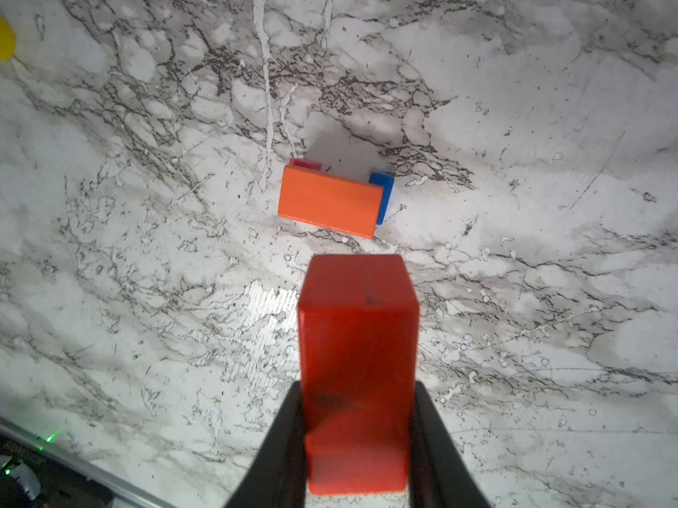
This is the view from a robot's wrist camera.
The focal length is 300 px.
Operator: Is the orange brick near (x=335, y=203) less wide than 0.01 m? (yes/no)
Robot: No.
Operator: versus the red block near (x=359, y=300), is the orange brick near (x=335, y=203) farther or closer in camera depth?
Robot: Farther.
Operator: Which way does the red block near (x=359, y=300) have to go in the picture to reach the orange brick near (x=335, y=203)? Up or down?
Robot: Up.
